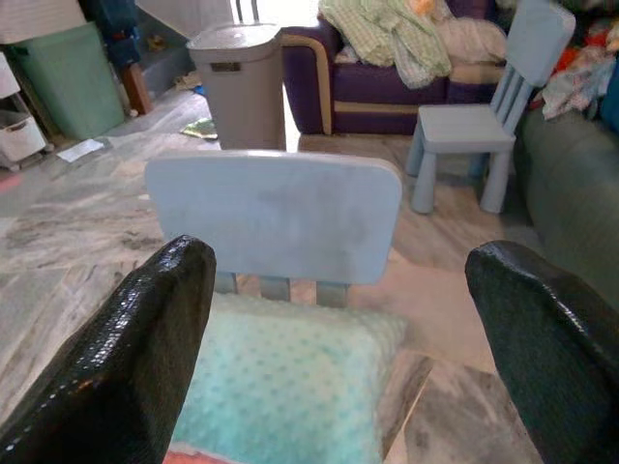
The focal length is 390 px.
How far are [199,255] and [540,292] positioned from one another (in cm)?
7.2

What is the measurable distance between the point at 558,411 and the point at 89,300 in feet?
4.575

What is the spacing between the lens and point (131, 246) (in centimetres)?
142.9

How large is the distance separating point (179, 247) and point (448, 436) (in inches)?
37.26

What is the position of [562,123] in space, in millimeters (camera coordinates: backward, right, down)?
(-1036, 667, -280)

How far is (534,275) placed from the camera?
7.7cm

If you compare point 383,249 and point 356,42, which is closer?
point 383,249

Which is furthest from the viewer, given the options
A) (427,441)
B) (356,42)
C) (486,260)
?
(356,42)

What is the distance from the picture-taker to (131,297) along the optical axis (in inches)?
2.73

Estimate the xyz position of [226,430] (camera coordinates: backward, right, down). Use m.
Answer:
(-0.438, -0.093, 0.225)

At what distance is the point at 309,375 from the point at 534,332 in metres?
0.417

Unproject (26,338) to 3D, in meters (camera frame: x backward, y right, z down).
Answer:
(-1.141, -0.825, 0.319)

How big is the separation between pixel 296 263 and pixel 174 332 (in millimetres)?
506

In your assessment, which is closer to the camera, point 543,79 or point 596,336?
point 596,336

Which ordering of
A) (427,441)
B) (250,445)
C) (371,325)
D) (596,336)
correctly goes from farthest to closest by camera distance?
(427,441) → (371,325) → (250,445) → (596,336)

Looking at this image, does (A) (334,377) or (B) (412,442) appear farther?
(B) (412,442)

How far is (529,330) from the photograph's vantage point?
0.250ft

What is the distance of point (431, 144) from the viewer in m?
1.280

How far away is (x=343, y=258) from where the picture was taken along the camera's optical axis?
1.820 ft

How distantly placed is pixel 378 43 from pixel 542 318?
1.859 meters

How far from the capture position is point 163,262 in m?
0.083

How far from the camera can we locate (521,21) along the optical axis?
4.095 feet

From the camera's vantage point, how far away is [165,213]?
0.587 m
